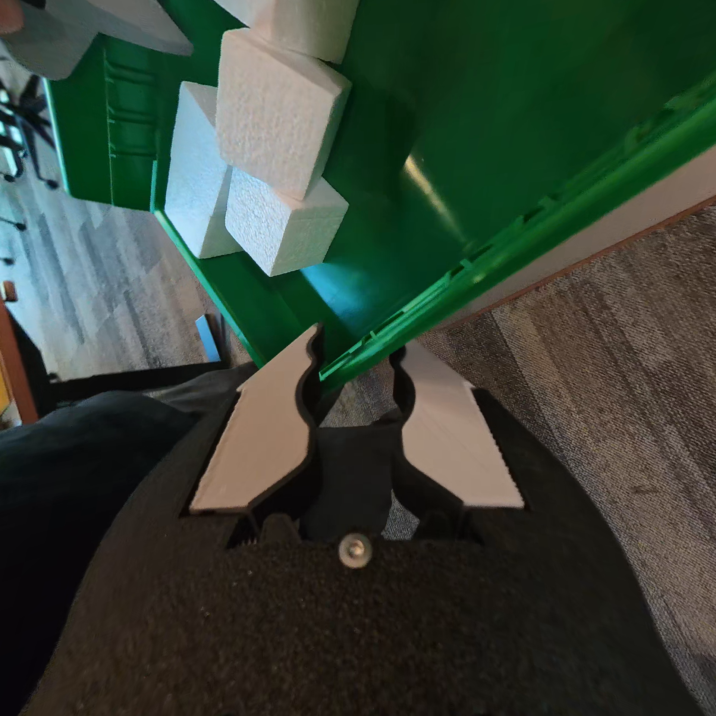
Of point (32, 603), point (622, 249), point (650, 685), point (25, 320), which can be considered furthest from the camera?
point (25, 320)

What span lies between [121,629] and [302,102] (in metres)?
0.176

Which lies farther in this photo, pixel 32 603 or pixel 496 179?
pixel 32 603

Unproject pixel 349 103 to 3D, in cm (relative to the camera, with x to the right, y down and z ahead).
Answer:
(-0.5, -13.4, 15.8)

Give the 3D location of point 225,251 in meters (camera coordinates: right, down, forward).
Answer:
(-0.101, -0.082, 0.230)

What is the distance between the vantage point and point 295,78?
127 millimetres

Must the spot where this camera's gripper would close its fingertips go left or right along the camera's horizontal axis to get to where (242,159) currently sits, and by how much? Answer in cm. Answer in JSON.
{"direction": "left", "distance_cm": 5.9}

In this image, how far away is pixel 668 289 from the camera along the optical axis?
0.722 m

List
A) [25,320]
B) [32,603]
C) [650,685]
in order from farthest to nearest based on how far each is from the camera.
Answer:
[25,320] → [32,603] → [650,685]

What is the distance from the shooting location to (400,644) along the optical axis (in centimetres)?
4.1

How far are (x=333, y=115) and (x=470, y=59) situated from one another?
0.061 meters

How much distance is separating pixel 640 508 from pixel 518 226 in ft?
3.513

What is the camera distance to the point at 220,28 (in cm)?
16.2

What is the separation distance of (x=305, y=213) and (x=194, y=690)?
0.575 feet

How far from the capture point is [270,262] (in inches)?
7.29

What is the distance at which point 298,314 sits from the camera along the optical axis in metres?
0.233

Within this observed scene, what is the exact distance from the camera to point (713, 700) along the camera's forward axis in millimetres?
750

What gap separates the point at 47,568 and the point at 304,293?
0.232 meters

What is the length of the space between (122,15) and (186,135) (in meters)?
0.052

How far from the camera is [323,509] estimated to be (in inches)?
12.63

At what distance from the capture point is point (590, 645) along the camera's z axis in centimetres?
4.2

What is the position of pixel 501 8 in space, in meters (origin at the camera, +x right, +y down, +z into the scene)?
(0.055, -0.134, 0.115)

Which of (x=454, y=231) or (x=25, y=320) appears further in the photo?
(x=25, y=320)

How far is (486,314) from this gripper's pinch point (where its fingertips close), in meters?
0.856

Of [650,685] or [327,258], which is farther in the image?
[327,258]

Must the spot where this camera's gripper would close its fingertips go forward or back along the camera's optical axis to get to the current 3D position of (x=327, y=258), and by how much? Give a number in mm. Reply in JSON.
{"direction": "forward", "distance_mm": 54}

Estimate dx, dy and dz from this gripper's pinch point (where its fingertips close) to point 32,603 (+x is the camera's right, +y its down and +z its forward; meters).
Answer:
(-0.182, 0.151, 0.015)
